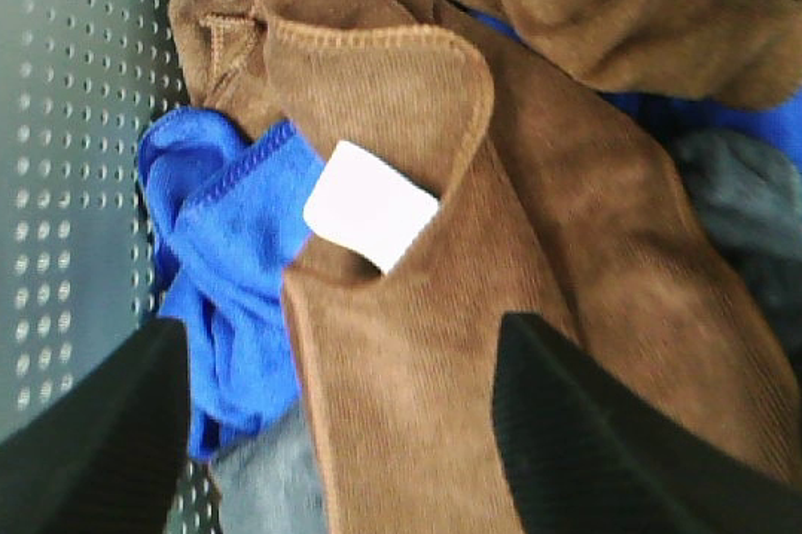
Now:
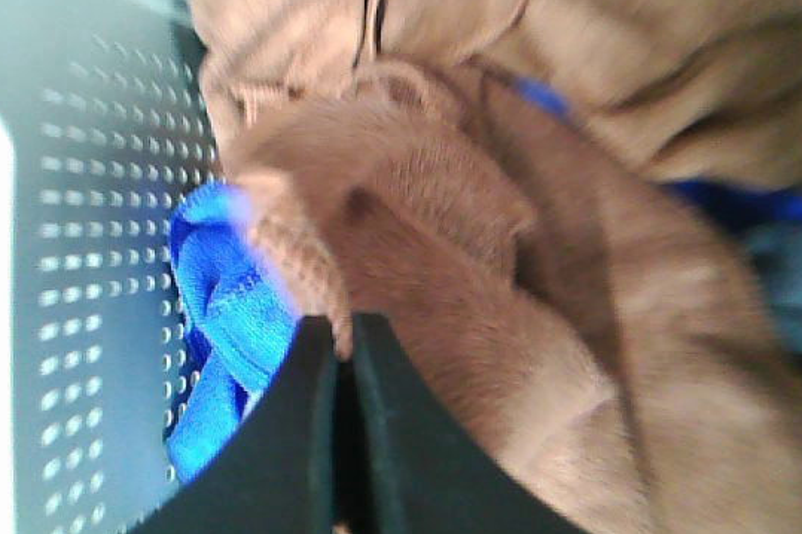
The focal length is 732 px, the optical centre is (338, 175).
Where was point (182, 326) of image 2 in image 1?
[150, 246]
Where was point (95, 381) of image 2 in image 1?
[66, 286]
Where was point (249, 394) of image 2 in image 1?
[215, 305]
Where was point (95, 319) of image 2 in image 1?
[67, 226]
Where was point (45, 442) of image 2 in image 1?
[17, 338]
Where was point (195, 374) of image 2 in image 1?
[162, 293]
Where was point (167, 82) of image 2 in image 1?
[137, 11]
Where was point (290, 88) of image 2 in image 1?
[255, 19]
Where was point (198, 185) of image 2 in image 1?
[165, 112]
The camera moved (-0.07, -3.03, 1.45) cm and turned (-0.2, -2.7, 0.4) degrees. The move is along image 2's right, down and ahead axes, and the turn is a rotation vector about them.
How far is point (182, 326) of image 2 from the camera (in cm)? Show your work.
Match in image 1: (150, 246)
Lens distortion: small
Corrected for the turn = (150, 246) rotated by (0.2, 2.7, -0.4) degrees = (187, 244)
Parallax in y = 244 − 326 = -82 px
Pixels from centre = 244 − 175 = 69 px
Depth = (focal length × move down − pixels from centre × move ahead) / parallax = (732 × (-3.03) − 69 × 1.45) / (-82) = (-2217.96 − 100.05) / (-82) = -2318.01 / (-82) = 28.3 cm
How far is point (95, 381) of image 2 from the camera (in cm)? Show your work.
Match in image 1: (66, 286)
Lens distortion: small
Corrected for the turn = (66, 286) rotated by (0.2, 2.7, -0.4) degrees = (105, 283)
Parallax in y = 283 − 381 = -98 px
Pixels from centre = 283 − 175 = 108 px
Depth = (focal length × move down − pixels from centre × move ahead) / parallax = (732 × (-3.03) − 108 × 1.45) / (-98) = (-2217.96 − 156.6) / (-98) = -2374.56 / (-98) = 24.2 cm
